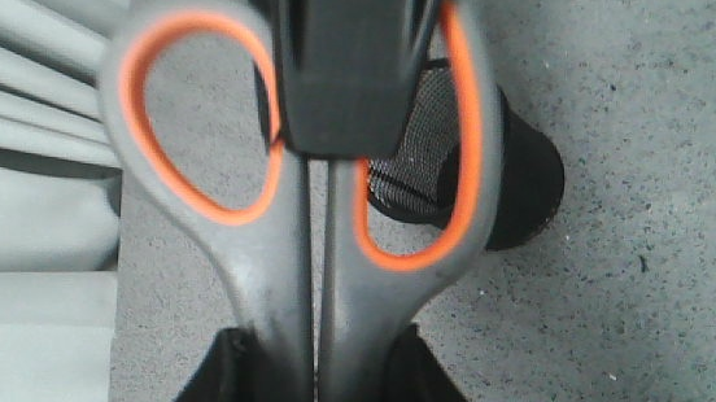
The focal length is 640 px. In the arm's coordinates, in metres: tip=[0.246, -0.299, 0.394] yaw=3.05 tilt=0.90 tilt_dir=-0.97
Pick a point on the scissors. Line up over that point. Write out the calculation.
Scissors: at (296, 263)
Where the gripper would land: (320, 381)
Error right in the picture: about 0.006 m (as if seen from straight overhead; perspective puts the point's pixel left of the landing spot)
Error up in the picture: about 0.018 m
Picture right, in the arm's axes = (cos(yaw), sin(yaw)) = (cos(3.05), sin(3.05)) = (-0.996, 0.091)
Picture up, in the arm's axes = (-sin(yaw), cos(yaw)) = (-0.091, -0.996)
Move = error right * picture right + error up * picture up = 0.006 * (-0.996, 0.091) + 0.018 * (-0.091, -0.996) = (-0.008, -0.017) m
Goal = tip + move = (0.246, -0.299) + (-0.008, -0.017) = (0.238, -0.316) m
Length of the move = sqrt((-0.008)^2 + (-0.017)^2) = 0.019 m
Lined up before the move (within 0.02 m)? 0.019 < 0.02, so yes
